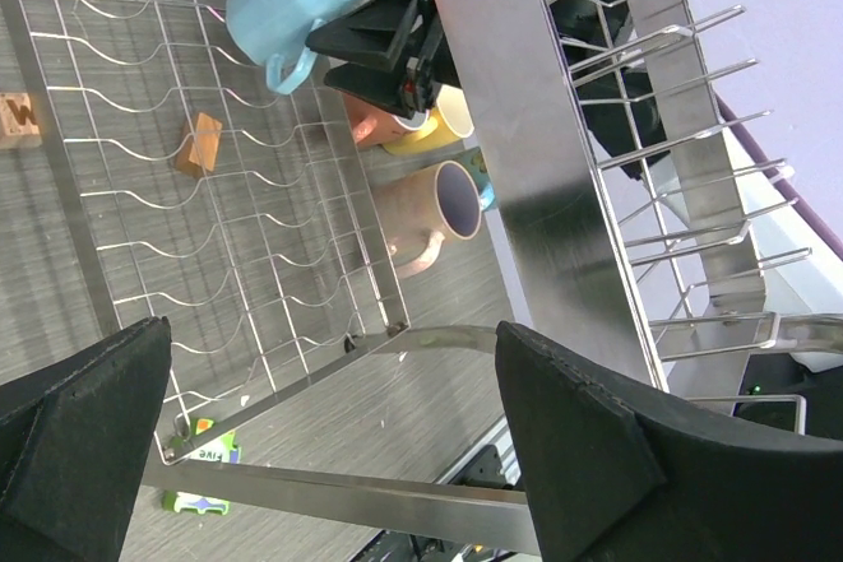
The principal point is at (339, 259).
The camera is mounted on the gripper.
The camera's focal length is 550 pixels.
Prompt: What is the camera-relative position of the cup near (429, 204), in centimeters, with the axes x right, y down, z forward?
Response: [9.1, -5.7, 56.4]

